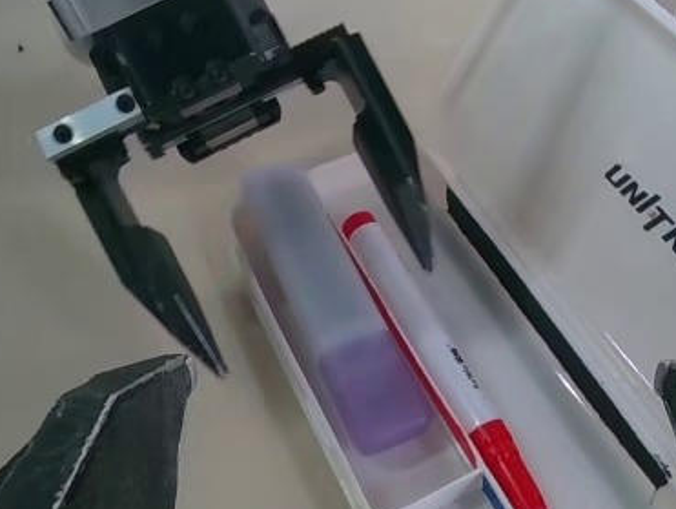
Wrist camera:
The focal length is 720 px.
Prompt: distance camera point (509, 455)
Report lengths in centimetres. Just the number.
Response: 21.2

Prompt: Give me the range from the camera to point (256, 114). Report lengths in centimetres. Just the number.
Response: 22.4

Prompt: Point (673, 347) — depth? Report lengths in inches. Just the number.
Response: 8.2

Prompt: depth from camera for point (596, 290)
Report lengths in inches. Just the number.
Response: 9.1

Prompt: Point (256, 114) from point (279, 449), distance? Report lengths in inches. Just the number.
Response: 4.2

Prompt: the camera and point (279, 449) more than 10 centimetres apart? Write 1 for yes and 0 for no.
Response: 1

